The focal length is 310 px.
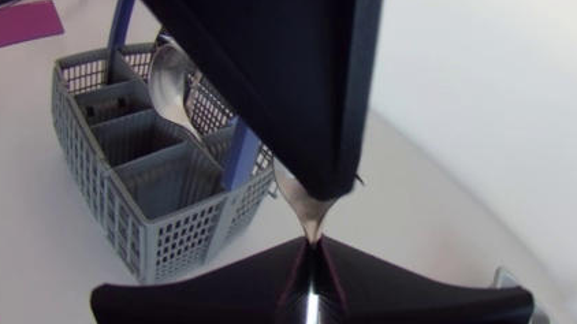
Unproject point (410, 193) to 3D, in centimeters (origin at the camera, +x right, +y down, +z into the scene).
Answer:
(22.0, 5.7, 52.9)

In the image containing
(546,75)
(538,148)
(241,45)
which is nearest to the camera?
(241,45)

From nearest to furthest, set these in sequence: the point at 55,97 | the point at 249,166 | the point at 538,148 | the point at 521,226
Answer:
1. the point at 249,166
2. the point at 55,97
3. the point at 538,148
4. the point at 521,226

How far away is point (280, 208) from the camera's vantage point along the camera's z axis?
38.5 centimetres

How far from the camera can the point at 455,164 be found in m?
0.65

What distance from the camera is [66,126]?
23.2 cm

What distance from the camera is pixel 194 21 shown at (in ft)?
0.16

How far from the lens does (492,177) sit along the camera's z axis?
59.5cm

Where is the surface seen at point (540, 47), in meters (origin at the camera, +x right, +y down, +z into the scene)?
(0.508, -0.238, 0.447)

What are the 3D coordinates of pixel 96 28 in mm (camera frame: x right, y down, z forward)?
(-421, -284, 532)

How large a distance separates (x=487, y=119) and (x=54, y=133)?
0.78 meters

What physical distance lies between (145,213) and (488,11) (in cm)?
69.3

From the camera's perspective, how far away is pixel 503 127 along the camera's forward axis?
0.55 m

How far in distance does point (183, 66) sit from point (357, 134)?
0.19 m

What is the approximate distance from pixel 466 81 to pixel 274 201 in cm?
49.7

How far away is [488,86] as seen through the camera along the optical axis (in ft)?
1.80

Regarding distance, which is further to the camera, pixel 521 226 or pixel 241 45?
pixel 521 226

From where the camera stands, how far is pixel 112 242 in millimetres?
235

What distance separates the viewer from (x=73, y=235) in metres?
0.24

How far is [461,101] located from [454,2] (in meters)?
0.23

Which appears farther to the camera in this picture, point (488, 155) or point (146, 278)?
point (488, 155)

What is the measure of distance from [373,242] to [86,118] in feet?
1.23
